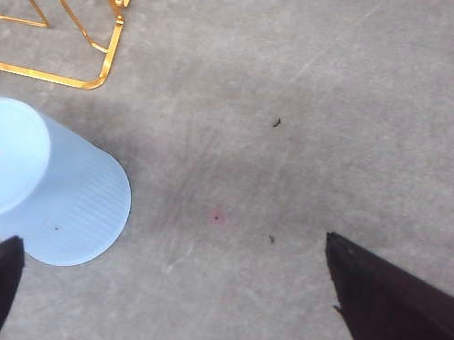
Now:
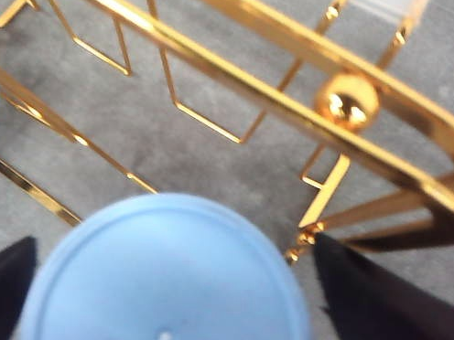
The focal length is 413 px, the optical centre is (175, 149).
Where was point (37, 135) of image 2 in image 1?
out of view
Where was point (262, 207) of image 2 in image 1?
[95, 7]
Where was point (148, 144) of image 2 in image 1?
out of view
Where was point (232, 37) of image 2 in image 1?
out of view
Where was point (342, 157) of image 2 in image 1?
out of view
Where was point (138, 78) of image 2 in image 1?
out of view
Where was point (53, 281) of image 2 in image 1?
moved
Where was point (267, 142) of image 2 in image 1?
out of view
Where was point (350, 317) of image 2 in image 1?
on the gripper
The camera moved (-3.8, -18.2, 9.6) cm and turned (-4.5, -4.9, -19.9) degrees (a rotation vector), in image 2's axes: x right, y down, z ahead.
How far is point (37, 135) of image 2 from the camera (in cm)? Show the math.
Same point in image 1: out of view, so can't triangulate
Depth ≈ 25.2 cm
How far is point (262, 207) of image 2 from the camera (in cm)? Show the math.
Same point in image 1: (95, 7)
Lens distortion: small
Without the rotation = (95, 7) rotated by (4.5, 4.9, 19.9) degrees = (188, -42)
Parallax in y = -42 - 207 = -249 px
Pixels from centre = -42 - 149 = -191 px
Depth = (focal length · move down - pixels from centre · move ahead) / parallax = (413 · (-18.2) - (-191) · 9.6) / (-249) = (-7516.6 - (-1833.6)) / (-249) = -5683 / (-249) = 22.8 cm
